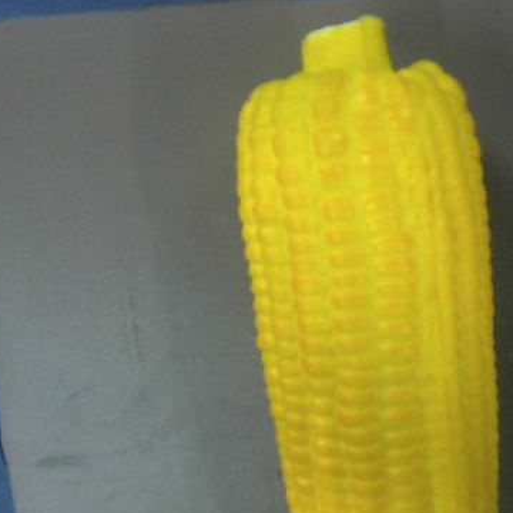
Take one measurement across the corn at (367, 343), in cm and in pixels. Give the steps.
Physical size ≈ 4.9 cm
Endpoints: (263, 354), (492, 330)
Size in pixels = sqrt((492 - 263)^2 + (354 - 330)^2) = 230 px
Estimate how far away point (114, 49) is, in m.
0.16
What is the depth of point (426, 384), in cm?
13.2
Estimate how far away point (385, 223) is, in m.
0.13
